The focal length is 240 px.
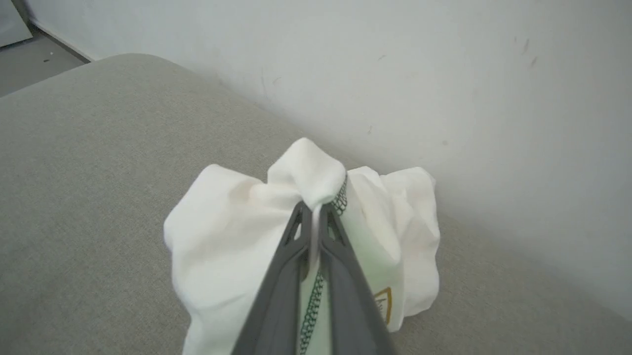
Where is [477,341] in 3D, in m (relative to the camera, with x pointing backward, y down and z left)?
(-0.236, 0.166, -0.163)

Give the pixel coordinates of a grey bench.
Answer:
(74,173)

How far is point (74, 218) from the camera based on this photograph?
240 mm

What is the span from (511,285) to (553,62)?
10.26 inches

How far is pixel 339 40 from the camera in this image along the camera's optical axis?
1.249 ft

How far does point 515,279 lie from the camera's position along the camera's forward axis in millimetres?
292

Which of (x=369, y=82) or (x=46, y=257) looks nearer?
(x=46, y=257)

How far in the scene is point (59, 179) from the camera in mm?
264

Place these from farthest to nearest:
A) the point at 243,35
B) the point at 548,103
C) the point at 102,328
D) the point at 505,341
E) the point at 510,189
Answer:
the point at 243,35 > the point at 510,189 > the point at 548,103 > the point at 505,341 > the point at 102,328

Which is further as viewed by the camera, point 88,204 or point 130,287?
point 88,204

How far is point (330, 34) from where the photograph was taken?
0.383 m

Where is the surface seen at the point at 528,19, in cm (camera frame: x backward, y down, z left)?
(-24.7, -16.7, -22.9)

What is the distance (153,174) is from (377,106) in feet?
1.128

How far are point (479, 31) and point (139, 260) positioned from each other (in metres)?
0.439

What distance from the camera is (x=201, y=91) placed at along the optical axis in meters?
0.421

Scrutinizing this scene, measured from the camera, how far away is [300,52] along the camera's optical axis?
43.4 cm

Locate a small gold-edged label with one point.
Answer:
(382,303)

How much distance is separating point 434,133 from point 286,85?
29.9 cm

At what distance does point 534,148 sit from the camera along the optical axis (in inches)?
12.45

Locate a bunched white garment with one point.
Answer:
(222, 236)
